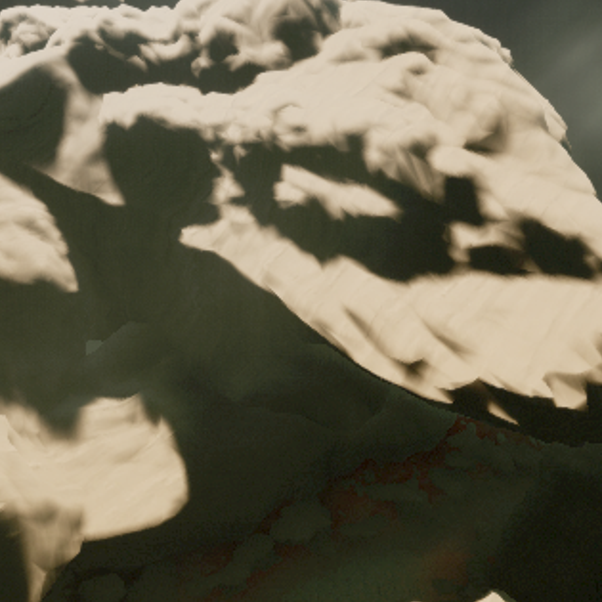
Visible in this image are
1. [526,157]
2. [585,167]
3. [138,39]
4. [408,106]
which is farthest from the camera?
[585,167]

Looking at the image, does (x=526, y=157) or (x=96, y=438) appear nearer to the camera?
(x=96, y=438)

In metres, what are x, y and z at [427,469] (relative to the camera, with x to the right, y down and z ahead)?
(8.72, 12.04, 43.62)

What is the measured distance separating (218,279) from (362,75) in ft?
41.7

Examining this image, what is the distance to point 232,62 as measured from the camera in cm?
3517

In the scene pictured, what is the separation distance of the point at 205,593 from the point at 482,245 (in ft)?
62.1

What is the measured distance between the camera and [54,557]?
20.6 m

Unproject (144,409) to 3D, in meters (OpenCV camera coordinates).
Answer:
(-7.32, 5.08, 27.44)

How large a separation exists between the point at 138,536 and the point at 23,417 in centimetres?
680

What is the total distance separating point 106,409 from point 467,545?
2246 cm

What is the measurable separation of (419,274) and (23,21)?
36335mm

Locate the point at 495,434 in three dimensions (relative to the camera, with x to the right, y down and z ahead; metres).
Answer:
(15.76, 11.16, 51.29)

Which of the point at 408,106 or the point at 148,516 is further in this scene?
the point at 408,106

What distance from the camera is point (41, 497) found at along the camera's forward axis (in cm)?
2114

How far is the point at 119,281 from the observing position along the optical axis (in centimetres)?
3274

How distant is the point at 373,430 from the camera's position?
1438 inches

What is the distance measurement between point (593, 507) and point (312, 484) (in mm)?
13900

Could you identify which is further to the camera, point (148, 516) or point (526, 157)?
point (526, 157)

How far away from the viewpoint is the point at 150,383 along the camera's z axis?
2886 centimetres

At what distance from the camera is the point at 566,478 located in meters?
32.4

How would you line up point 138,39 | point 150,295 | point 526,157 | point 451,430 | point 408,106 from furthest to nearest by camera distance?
point 451,430
point 138,39
point 150,295
point 408,106
point 526,157

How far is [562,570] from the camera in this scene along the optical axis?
28.9 m

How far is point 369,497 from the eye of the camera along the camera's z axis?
37.0 metres
